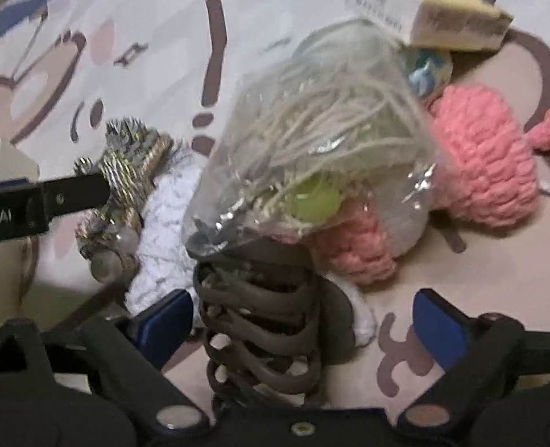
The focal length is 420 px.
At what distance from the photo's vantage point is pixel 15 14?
436 millimetres

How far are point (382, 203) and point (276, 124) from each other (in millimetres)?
47

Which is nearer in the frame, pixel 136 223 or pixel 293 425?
pixel 293 425

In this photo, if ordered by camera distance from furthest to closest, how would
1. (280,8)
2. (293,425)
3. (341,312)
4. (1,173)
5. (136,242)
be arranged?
1. (1,173)
2. (280,8)
3. (136,242)
4. (341,312)
5. (293,425)

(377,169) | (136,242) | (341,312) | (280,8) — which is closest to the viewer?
(377,169)

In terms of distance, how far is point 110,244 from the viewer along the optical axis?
0.22 m

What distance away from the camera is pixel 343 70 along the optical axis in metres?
0.14

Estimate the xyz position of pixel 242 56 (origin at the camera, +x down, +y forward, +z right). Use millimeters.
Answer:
(-109, 264, -23)

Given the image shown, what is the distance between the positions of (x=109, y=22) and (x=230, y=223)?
0.997 feet

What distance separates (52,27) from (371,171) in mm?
428

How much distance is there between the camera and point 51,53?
1.229 ft

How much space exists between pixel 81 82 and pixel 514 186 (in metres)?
0.34

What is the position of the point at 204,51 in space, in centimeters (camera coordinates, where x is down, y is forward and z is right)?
(-11.9, 27.9, -5.1)

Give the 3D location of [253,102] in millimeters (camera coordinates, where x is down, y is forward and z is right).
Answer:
(-45, 156, -8)

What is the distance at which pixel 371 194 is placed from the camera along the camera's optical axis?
0.14 meters

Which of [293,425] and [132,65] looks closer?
[293,425]

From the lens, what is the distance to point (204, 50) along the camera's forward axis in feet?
0.91

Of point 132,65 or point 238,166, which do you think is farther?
point 132,65

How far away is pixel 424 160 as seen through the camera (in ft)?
0.42

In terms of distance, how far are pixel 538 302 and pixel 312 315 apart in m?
0.10

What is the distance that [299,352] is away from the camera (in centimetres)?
14.4

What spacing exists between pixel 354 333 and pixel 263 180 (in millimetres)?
79

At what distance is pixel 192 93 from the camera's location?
270mm
